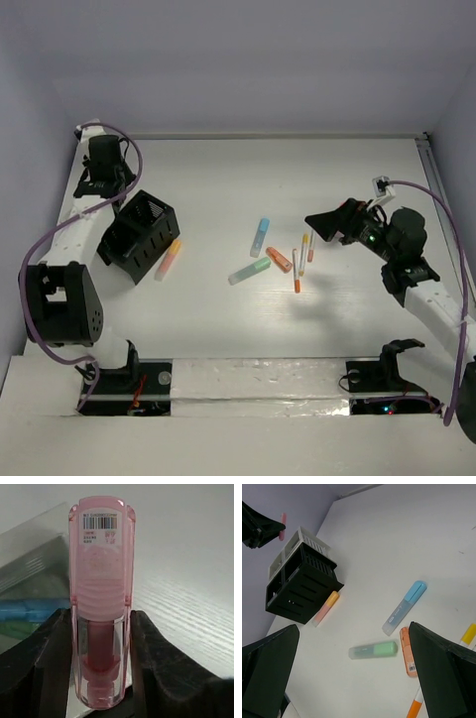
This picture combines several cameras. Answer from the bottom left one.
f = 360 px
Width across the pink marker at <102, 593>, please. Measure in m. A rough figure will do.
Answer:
0.02 meters.
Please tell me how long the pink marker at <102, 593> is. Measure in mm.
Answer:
82 millimeters.
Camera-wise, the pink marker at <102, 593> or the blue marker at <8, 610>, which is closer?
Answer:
The pink marker.
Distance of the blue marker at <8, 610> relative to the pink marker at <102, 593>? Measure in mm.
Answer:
100 millimeters.
